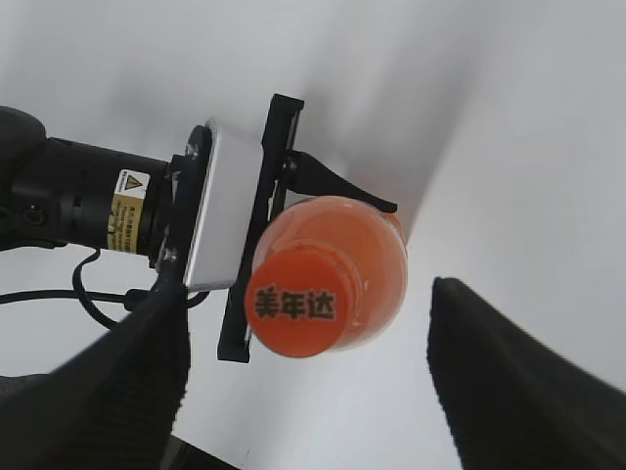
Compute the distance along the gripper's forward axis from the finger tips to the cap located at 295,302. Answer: 0.007 m
